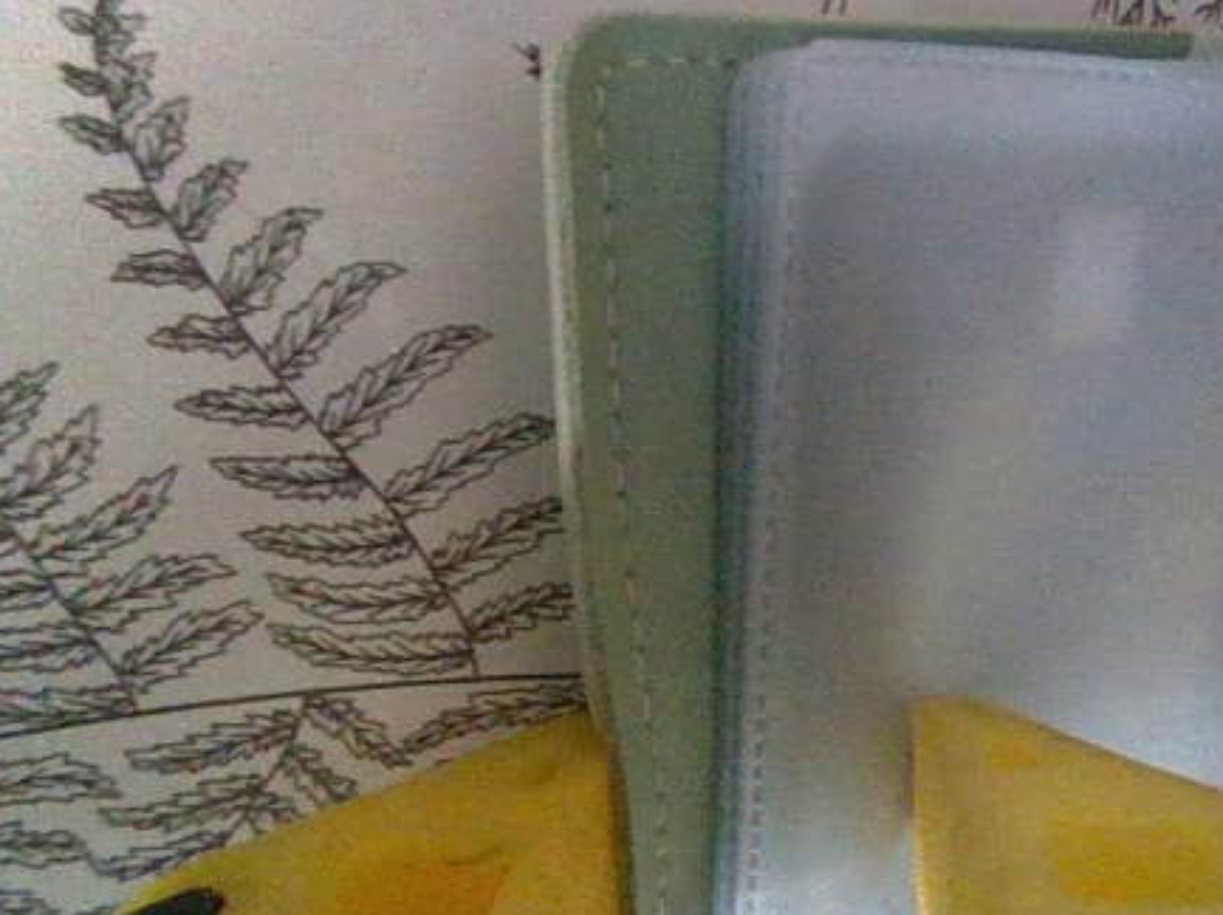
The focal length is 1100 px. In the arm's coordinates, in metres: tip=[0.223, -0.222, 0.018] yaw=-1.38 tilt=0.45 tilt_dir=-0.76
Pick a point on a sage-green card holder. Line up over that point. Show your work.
Sage-green card holder: at (645, 526)
Going straight down, the gripper lands at: (773, 760)
Offset right in the picture ≈ -0.011 m
Offset up in the picture ≈ 0.022 m
Picture right, in the arm's axes = (cos(yaw), sin(yaw)) = (cos(-1.38), sin(-1.38)) = (0.190, -0.982)
Picture up, in the arm's axes = (-sin(yaw), cos(yaw)) = (0.982, 0.190)
Move = offset right × picture right + offset up × picture up = -0.011 × (0.190, -0.982) + 0.022 × (0.982, 0.190) = (0.020, 0.015) m
Goal = tip + move = (0.223, -0.222) + (0.020, 0.015) = (0.243, -0.207) m
Distance to move = √(0.020² + 0.015²) = 0.025 m
Lined up before moving (within 0.02 m)? 0.025 ≥ 0.02, so no
